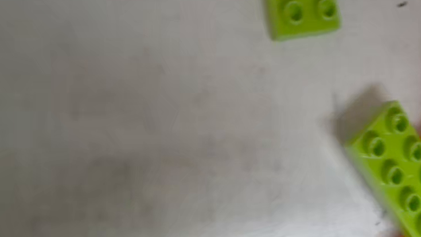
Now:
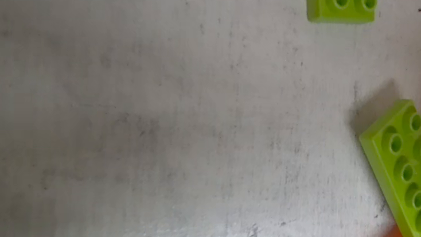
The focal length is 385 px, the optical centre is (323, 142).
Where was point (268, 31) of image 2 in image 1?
[230, 58]
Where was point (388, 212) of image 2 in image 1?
[390, 218]
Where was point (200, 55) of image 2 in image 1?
[163, 93]
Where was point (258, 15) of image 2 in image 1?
[218, 46]
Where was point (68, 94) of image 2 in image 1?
[44, 149]
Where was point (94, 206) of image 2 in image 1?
out of view
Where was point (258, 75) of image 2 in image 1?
[226, 102]
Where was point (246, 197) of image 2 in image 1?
[228, 220]
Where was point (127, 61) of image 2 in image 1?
[94, 111]
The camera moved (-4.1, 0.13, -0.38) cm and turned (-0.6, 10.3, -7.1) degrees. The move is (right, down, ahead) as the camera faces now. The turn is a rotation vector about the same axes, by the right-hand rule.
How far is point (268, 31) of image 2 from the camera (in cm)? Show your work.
In image 1: (230, 58)
Lens distortion: small, but non-square pixels can throw off triangulation
Estimated depth ≈ 15.8 cm
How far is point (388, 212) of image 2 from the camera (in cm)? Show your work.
In image 1: (390, 218)
Lens distortion: small, but non-square pixels can throw off triangulation
Estimated depth ≈ 20.9 cm
